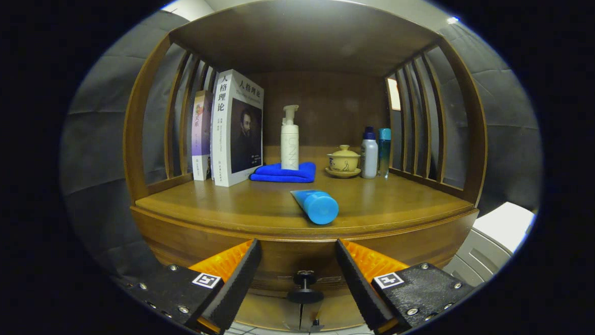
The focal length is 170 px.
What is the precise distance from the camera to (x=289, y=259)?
0.14m

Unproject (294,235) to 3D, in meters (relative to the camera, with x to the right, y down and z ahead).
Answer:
(-0.003, 0.074, 0.146)

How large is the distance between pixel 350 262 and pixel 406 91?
467 mm

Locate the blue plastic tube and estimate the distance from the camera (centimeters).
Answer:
(316, 206), 15.4 centimeters

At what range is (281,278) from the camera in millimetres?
144

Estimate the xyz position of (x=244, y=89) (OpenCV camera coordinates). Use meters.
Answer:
(-0.120, -0.200, 0.322)

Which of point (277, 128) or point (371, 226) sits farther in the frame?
point (277, 128)

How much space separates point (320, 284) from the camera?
144 millimetres

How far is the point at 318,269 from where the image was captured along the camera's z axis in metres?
0.14

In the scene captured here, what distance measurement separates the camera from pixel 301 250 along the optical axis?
5.47 inches

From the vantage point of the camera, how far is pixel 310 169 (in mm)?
406

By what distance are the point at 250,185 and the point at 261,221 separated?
0.521 feet

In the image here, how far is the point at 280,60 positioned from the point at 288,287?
1.863 ft

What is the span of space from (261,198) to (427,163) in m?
0.34

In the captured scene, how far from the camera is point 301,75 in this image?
1.501ft

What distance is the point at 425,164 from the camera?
11.27 inches

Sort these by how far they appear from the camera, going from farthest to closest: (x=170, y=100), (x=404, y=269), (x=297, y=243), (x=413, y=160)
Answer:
(x=413, y=160) > (x=170, y=100) > (x=297, y=243) > (x=404, y=269)

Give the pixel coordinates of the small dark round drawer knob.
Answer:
(304, 286)
